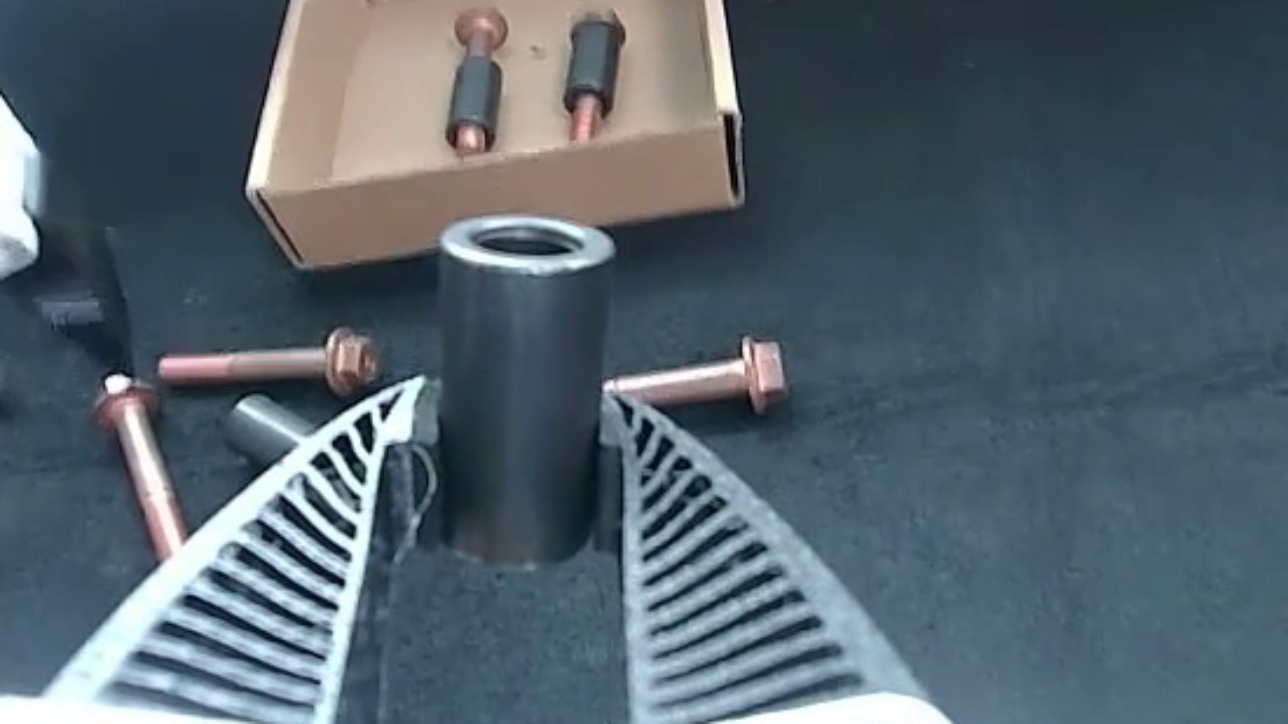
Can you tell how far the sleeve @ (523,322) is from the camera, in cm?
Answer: I'd estimate 11.7 cm.
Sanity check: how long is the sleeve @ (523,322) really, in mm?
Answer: 42 mm or so.
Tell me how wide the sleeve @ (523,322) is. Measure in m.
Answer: Around 0.018 m across.
